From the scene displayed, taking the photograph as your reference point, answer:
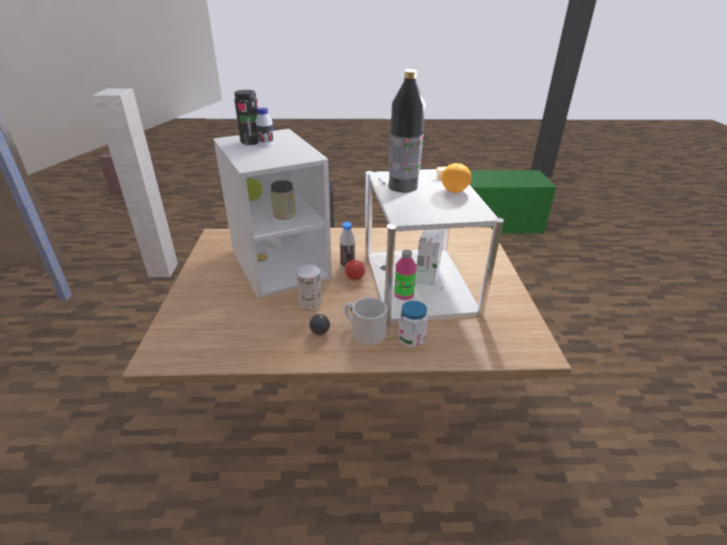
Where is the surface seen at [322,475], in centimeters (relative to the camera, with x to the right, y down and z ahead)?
(-14.4, 70.7, 156.2)

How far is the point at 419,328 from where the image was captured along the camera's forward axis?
3.757 ft

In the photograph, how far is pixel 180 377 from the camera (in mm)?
1098

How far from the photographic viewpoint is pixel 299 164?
1198mm

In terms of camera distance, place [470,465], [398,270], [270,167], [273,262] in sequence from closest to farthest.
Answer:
1. [270,167]
2. [398,270]
3. [273,262]
4. [470,465]

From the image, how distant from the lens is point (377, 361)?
3.733ft

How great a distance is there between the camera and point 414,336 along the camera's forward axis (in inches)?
45.58

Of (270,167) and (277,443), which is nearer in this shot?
(270,167)

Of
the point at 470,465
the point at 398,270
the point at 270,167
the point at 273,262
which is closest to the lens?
the point at 270,167

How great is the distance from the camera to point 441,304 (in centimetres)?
131.3

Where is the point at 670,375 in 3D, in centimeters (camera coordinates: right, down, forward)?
(134.8, 45.3, 197.3)

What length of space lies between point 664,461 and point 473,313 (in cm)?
101.0

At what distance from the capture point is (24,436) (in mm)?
1680

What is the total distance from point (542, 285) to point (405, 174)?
1.62m

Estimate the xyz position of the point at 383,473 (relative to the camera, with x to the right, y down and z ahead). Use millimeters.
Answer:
(68, 704, 1570)

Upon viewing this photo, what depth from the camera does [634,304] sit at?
7.875 ft

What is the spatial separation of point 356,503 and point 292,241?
918 millimetres

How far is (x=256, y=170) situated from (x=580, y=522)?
4.806 feet

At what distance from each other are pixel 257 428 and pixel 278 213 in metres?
0.88

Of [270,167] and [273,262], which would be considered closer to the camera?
[270,167]

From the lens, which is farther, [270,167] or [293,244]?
[293,244]

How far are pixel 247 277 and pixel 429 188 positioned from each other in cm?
63.4

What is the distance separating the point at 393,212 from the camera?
115.9cm
